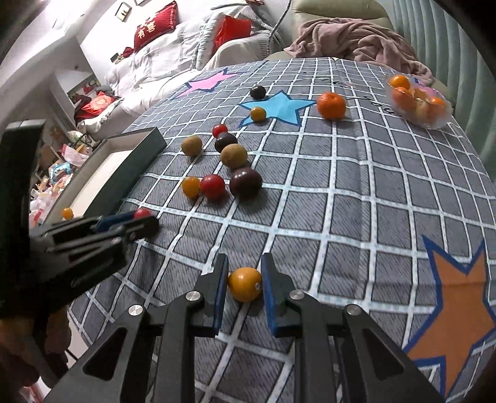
**The red fruit at (212, 186) stays where it is. Does the tangerine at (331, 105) need to be moved left or right to reach it?**
left

**Horizontally in the image, is the tangerine on the left or the right of the red tomato at (142, 211)?**
right

**Based on the image, is the red fruit at (212, 186) less than 0.06 m across?**
yes

